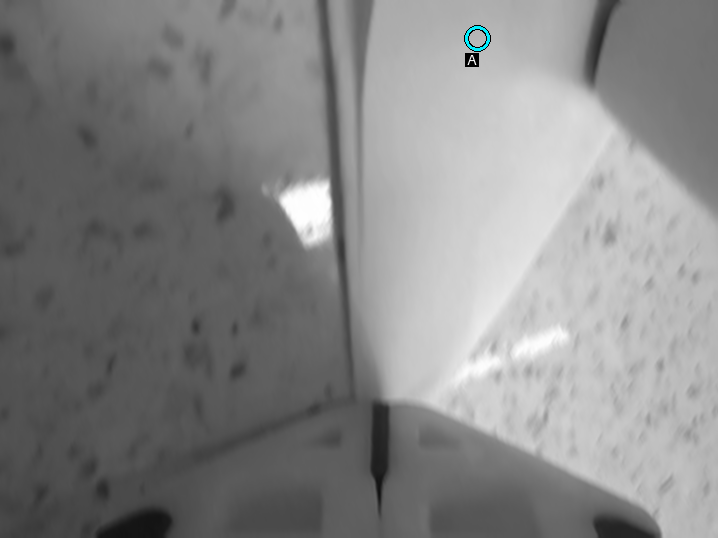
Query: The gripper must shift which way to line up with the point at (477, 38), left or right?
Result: right
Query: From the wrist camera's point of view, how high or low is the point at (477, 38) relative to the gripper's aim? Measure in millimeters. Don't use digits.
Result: up: fifty-three millimetres
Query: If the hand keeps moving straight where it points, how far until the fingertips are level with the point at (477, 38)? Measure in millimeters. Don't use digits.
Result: twelve millimetres
